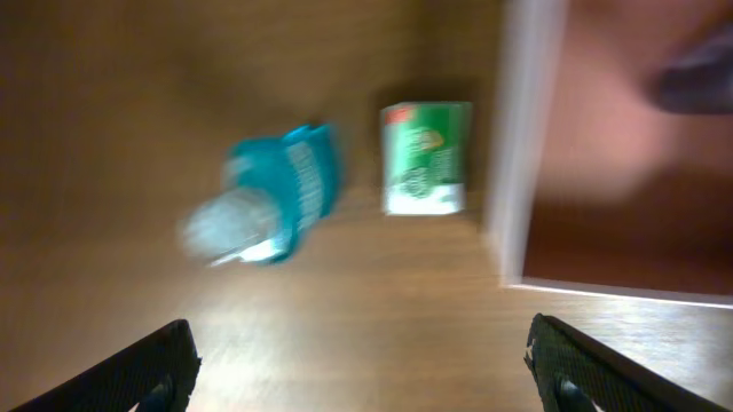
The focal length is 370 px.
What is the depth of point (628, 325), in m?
0.33
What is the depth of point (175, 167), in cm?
36.1
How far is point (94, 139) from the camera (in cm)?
36.7
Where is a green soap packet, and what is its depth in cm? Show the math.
Position in the image: (424, 126)
Endpoints: (426, 102), (426, 214)
Apparent size = 214 − 102 = 112 px
Real size ≈ 8.9 cm
Distance = focal length × real size / apparent size = 370 × 8.9 / 112 = 29.4 cm
